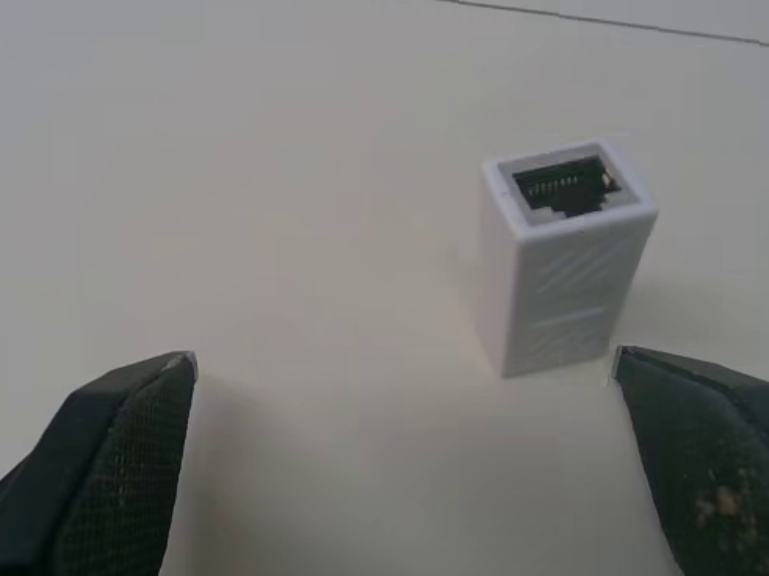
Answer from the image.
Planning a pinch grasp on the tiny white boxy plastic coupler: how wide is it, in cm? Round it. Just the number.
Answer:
2
